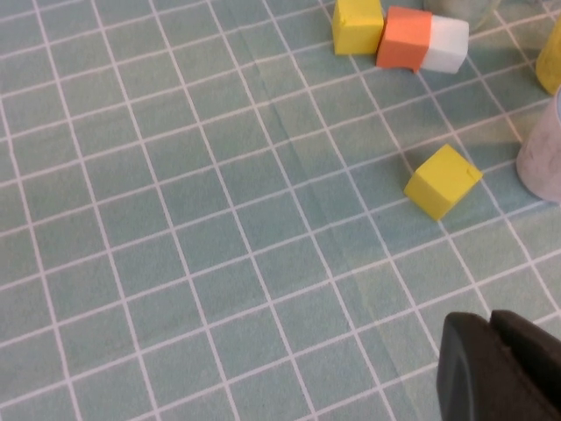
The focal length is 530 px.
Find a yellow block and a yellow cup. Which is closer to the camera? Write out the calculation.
Yellow block: pixel (447, 177), depth: about 38.0 cm
Yellow cup: pixel (548, 65), depth: about 44.1 cm
Depths: 38.0 < 44.1
Answer: yellow block
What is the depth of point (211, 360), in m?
0.363
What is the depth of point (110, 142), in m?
0.431
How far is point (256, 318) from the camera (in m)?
0.375
